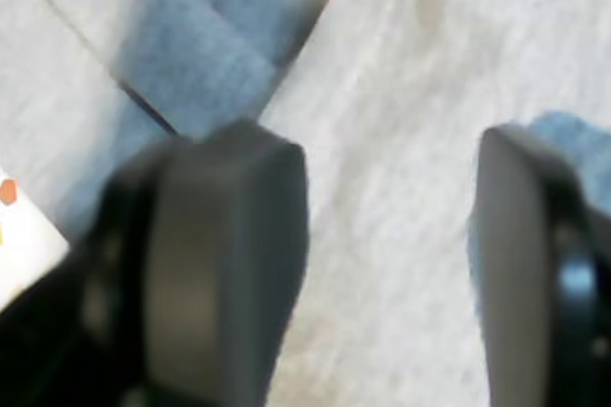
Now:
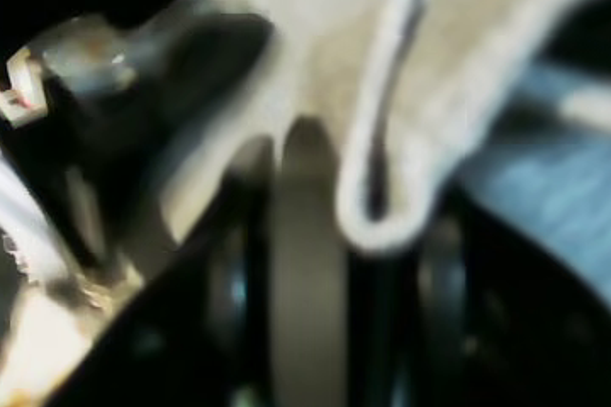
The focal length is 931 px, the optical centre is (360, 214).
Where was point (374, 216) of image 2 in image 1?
moved
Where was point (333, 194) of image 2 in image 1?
moved
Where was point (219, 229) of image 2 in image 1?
on the gripper
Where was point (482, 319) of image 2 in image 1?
on the gripper
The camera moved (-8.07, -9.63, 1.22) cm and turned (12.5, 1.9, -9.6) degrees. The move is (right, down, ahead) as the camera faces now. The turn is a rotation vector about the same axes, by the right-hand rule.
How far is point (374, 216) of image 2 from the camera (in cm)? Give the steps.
Match in image 1: it moved, so can't triangulate
Depth by eye: about 9.5 cm
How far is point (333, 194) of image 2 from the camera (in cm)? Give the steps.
Match in image 1: it moved, so can't triangulate
Depth by eye: about 9.5 cm
